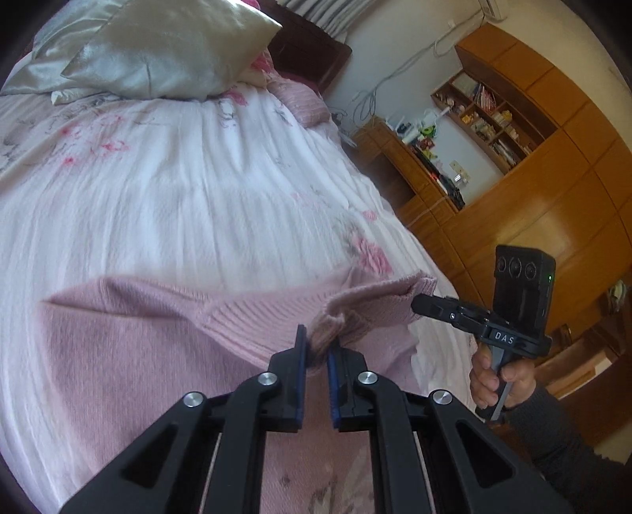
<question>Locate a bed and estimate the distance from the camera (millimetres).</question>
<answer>x=177, y=206, 245 mm</answer>
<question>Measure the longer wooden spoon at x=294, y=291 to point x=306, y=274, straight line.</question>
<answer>No longer wooden spoon in this image</answer>
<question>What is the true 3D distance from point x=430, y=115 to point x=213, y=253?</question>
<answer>2657 mm</answer>
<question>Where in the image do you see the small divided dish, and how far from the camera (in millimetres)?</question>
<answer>Not found</answer>
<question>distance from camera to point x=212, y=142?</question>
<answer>361 mm</answer>
